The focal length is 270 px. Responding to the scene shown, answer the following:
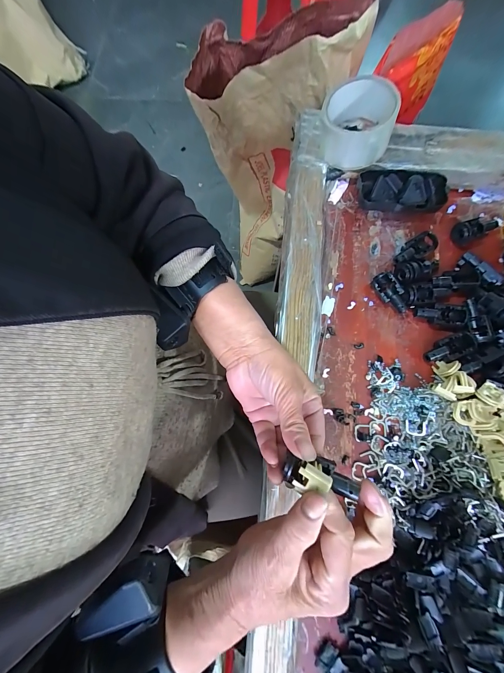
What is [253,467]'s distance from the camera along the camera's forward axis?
413 mm

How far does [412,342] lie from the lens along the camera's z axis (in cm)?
32.4

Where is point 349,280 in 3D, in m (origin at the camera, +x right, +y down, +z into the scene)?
(0.125, -0.072, 0.341)

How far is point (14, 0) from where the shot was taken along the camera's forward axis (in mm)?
1265

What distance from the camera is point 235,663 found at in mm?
823

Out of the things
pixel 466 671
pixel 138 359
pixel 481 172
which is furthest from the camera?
pixel 481 172

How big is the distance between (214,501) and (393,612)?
229 mm

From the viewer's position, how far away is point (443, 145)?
351 mm

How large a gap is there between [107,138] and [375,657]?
0.502 m

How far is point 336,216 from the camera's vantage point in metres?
0.361

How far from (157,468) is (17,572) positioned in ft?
0.486

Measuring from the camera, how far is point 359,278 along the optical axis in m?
0.343

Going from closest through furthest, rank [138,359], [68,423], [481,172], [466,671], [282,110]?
[68,423] → [138,359] → [466,671] → [481,172] → [282,110]

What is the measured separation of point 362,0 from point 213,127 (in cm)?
34.5

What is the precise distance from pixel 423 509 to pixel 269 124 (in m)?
0.778

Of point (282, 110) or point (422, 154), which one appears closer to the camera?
point (422, 154)

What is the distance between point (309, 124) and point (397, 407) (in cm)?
39.4

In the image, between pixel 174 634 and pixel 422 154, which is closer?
pixel 174 634

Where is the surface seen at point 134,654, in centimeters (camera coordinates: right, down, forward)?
(-7.9, 21.5, 18.0)

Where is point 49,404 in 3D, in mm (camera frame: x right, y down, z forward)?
(-94, 31, 123)

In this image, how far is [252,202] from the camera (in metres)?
0.938

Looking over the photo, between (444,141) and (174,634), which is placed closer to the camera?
(174,634)

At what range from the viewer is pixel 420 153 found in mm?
343
